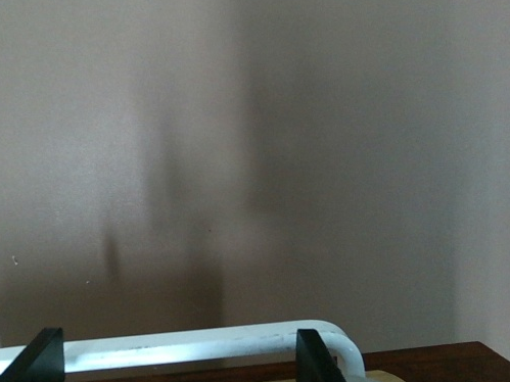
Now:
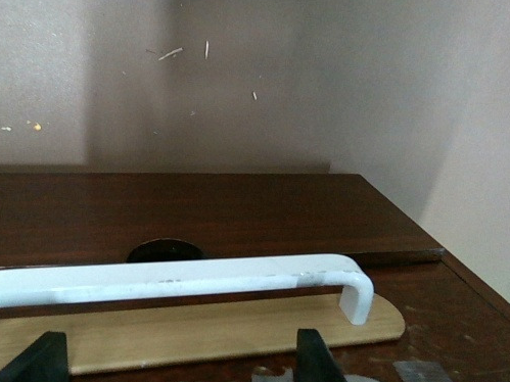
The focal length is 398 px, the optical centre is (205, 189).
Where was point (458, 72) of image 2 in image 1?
[469, 319]
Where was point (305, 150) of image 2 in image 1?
out of view
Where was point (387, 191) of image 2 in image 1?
out of view
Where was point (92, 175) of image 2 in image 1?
out of view
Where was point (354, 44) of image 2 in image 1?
[353, 315]
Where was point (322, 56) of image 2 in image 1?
hidden
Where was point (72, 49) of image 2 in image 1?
hidden
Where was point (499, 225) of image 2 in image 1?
out of view
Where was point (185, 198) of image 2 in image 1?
out of view
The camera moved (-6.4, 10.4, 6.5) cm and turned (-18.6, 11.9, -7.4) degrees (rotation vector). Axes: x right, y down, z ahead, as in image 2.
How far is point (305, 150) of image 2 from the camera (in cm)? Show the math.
Same point in image 1: out of view, so can't triangulate
Depth by eye ≈ 30.9 cm
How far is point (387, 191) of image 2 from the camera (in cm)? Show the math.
Same point in image 1: out of view, so can't triangulate
Depth by eye ≈ 34.2 cm
